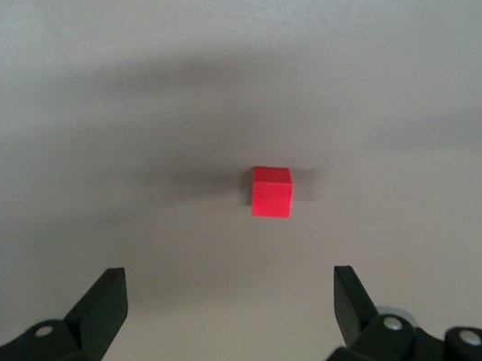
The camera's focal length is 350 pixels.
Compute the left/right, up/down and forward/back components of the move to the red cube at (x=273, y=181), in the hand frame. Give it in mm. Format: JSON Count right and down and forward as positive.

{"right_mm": 30, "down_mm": -9, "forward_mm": 153}

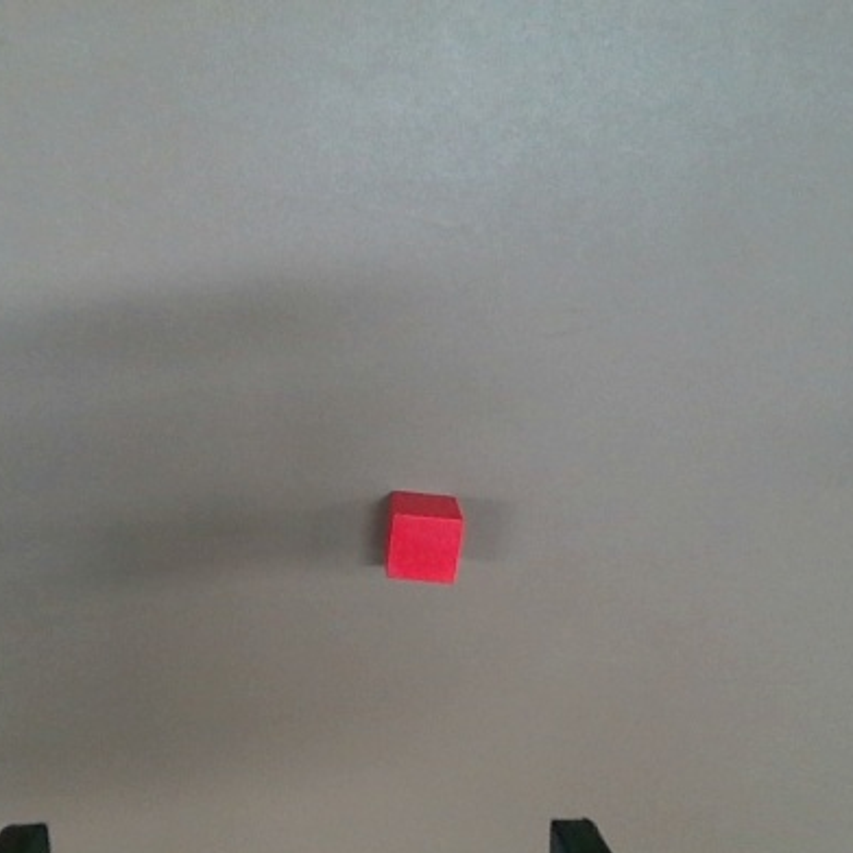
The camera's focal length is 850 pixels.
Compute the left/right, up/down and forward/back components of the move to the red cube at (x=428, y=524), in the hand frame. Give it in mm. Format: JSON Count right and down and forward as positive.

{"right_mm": 48, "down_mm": -31, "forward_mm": 260}

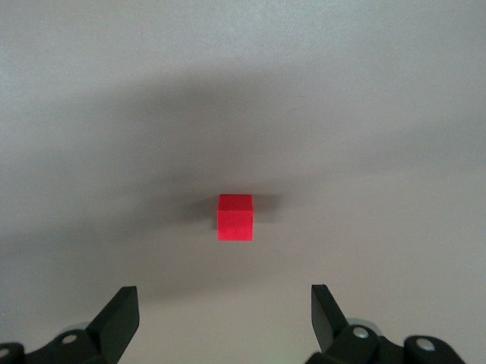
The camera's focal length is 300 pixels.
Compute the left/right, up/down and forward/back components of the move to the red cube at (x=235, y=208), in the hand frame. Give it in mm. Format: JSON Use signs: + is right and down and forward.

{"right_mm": 3, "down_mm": -21, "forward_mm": 127}

